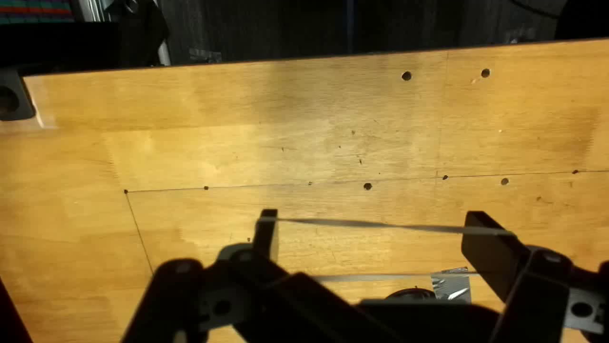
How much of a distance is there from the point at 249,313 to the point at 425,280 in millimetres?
410

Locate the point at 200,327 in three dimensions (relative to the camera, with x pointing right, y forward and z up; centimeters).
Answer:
(-3.3, 11.0, -4.8)

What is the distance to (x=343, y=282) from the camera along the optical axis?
0.477 m

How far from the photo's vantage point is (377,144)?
0.397m

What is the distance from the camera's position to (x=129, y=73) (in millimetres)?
378

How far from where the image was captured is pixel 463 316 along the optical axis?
0.299 ft

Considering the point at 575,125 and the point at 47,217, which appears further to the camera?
the point at 47,217

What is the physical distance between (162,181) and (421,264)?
1.142 feet

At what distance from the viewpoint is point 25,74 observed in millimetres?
383

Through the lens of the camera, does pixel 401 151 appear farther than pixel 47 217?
No

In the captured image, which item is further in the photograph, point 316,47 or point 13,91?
point 316,47

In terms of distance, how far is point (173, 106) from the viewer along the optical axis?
390 mm

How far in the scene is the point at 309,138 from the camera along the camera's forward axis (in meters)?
0.398

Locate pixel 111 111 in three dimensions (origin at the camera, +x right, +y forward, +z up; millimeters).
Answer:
(-221, 396, 70)

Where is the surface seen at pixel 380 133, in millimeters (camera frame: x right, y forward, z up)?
(83, 391, 45)

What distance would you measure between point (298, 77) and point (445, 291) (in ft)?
1.128

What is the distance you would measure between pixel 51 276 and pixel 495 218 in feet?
1.993

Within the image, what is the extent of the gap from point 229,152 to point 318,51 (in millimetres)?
843

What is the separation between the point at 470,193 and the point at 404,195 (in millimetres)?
78

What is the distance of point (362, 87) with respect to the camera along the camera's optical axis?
37.2cm

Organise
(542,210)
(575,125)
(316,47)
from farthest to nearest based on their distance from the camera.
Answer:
(316,47) > (542,210) > (575,125)

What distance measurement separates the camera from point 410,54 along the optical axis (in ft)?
1.171

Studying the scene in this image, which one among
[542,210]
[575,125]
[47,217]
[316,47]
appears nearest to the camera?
[575,125]
